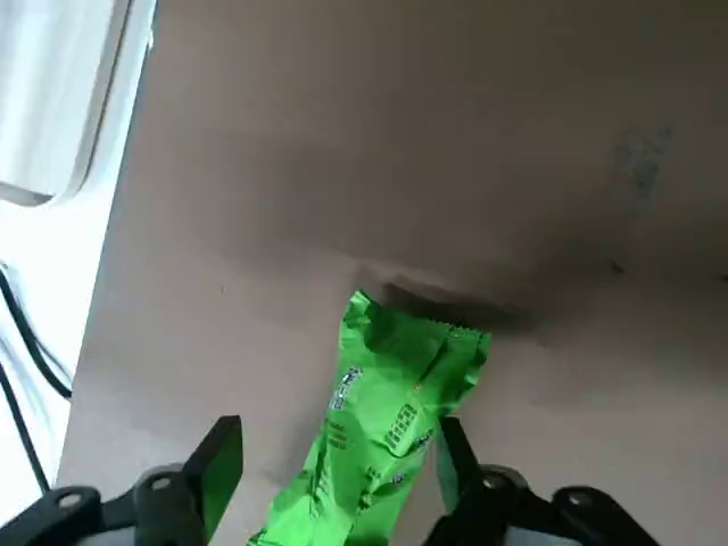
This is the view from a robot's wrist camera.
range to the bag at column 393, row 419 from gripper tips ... 19 millimeters
